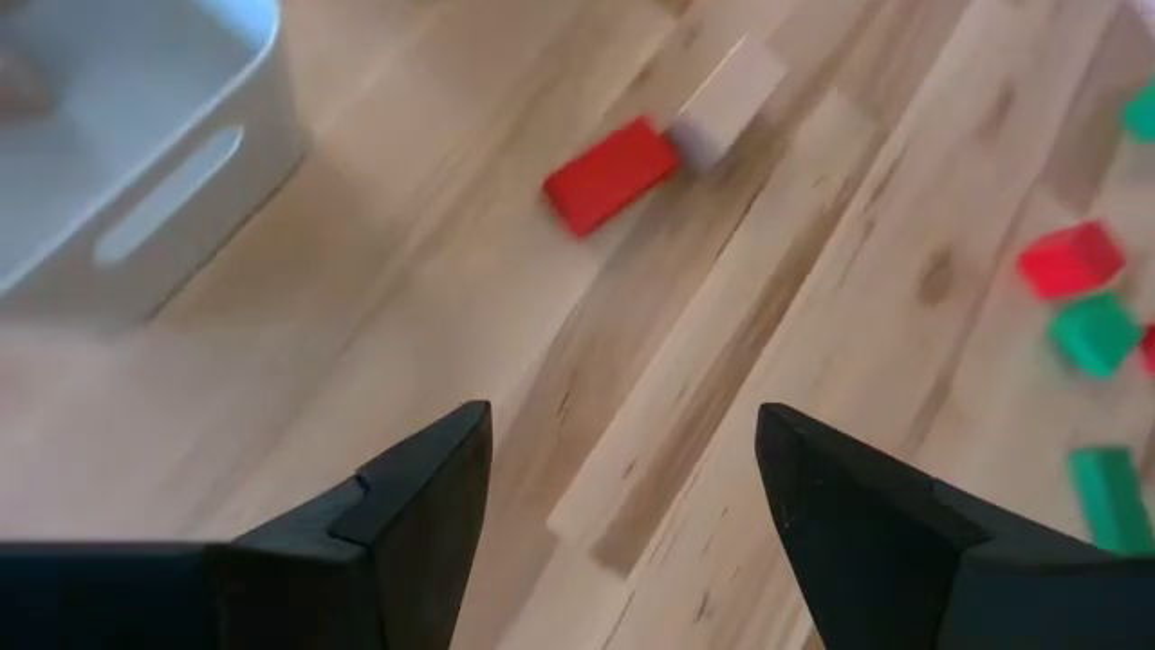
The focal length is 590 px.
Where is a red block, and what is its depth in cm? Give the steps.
Pixel: (607, 177)
Endpoints: (558, 213), (664, 137)
Span in pixels = √((664 - 558)² + (213 - 137)²) = 130 px
Real span ≈ 6.4 cm
Distance from the camera = focal length · real span / span in pixels = 590 · 6.4 / 130 = 29.0 cm
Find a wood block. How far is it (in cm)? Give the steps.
Pixel: (715, 116)
Endpoints: (683, 157), (767, 51)
Span in pixels = √((767 - 683)² + (157 - 51)²) = 135 px
Real span ≈ 6.5 cm
Distance from the camera = focal length · real span / span in pixels = 590 · 6.5 / 135 = 28.4 cm
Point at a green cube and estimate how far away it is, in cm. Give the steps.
Pixel: (1096, 333)
Endpoints: (1070, 359), (1122, 306)
Span in pixels = √((1122 - 1070)² + (359 - 306)²) = 74 px
Real span ≈ 3.9 cm
Distance from the camera = focal length · real span / span in pixels = 590 · 3.9 / 74 = 31.1 cm
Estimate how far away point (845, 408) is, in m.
0.293
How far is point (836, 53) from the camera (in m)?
0.331
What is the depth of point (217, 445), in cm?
22.9
